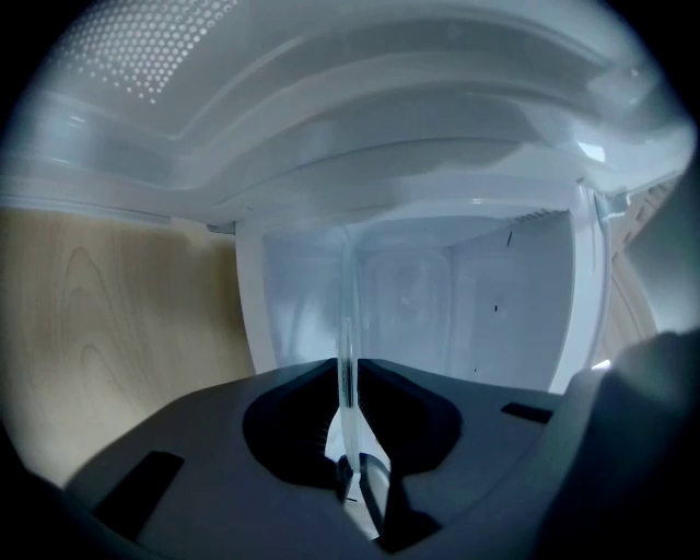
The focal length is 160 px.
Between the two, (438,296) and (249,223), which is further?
(438,296)

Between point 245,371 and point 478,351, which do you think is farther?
point 478,351

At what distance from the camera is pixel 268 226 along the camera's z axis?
0.102 meters

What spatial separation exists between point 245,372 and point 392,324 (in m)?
0.285

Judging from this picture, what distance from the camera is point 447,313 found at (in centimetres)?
29.1

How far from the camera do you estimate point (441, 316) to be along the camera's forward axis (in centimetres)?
30.4

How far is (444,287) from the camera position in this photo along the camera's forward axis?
0.290 metres

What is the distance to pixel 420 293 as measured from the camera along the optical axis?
319 millimetres

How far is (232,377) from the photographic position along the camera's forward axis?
0.112 meters

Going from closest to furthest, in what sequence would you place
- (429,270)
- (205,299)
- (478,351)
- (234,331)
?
(205,299) → (234,331) → (478,351) → (429,270)

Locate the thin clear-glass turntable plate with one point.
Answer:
(347, 317)

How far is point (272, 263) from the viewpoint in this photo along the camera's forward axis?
4.37 inches

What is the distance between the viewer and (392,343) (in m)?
0.345

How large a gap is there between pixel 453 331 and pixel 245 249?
0.342 metres

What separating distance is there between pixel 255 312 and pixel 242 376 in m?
0.071

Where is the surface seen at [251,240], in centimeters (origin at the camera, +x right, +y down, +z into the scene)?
(-6.7, -2.7, 10.0)

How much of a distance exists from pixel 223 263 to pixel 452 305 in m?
0.341

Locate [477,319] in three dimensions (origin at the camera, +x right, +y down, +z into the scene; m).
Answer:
(0.191, 0.060, 0.210)
